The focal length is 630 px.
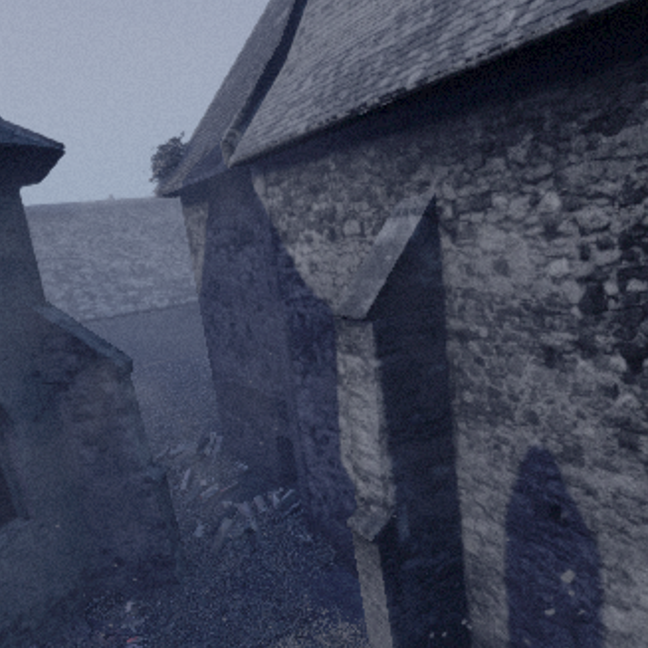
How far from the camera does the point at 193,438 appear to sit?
1854cm

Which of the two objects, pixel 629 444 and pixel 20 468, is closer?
pixel 629 444

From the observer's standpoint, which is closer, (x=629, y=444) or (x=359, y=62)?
(x=629, y=444)

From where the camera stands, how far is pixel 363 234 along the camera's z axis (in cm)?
828

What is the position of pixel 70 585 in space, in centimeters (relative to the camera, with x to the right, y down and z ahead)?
(-388, 406, 968)

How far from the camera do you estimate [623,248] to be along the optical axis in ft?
16.3

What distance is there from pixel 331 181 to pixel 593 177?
4208mm

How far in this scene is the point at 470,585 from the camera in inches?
294

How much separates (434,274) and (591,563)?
3.37 m

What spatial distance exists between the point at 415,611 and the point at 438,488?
1524 millimetres

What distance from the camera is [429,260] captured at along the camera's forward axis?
6.92m

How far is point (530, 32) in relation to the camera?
4.91 meters

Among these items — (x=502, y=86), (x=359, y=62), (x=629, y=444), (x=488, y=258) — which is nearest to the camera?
(x=629, y=444)

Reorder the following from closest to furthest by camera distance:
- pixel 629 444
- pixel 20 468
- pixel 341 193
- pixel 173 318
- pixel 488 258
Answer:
1. pixel 629 444
2. pixel 488 258
3. pixel 341 193
4. pixel 20 468
5. pixel 173 318

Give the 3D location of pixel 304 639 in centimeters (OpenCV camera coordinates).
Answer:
(-27, 444, 851)

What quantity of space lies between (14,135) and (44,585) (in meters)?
6.34

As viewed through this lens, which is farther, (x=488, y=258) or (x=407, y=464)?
(x=407, y=464)

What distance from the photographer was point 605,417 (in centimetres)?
534

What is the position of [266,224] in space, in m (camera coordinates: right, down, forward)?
(-0.90, -1.58, 10.83)

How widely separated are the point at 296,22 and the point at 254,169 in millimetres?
2500

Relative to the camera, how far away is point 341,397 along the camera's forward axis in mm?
9576

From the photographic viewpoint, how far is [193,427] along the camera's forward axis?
2010 cm

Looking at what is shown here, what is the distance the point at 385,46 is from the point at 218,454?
1207cm
